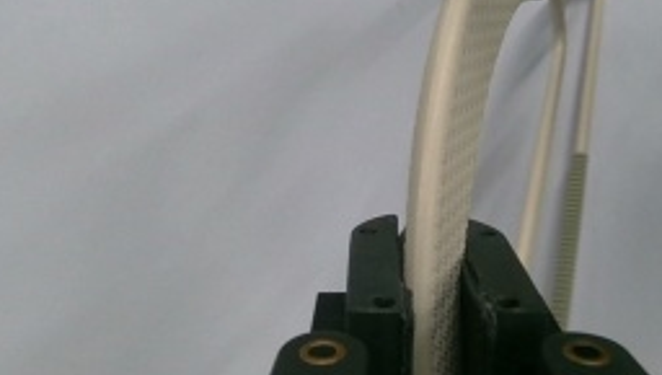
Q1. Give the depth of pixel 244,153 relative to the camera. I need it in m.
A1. 0.20 m.

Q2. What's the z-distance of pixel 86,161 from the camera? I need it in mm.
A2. 187 mm.

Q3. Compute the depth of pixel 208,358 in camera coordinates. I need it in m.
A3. 0.16 m.

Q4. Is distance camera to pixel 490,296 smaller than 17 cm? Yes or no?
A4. Yes.

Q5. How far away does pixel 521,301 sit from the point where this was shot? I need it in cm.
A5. 8 cm.

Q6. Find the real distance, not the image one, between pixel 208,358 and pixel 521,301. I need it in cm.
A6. 10 cm.

